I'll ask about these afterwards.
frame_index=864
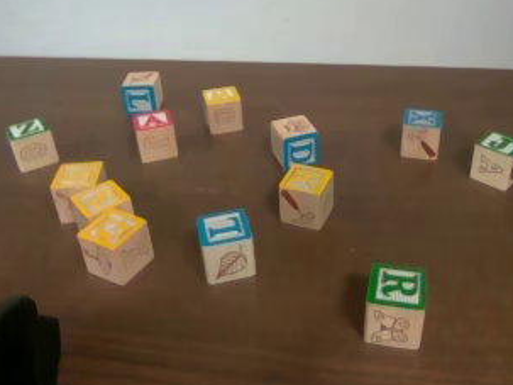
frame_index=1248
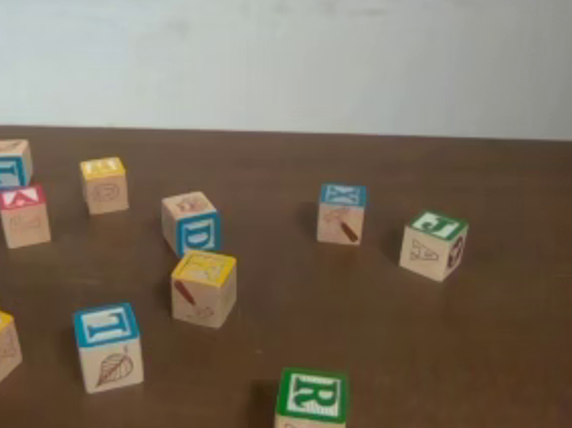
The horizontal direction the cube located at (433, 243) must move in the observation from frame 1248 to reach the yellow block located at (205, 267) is left.
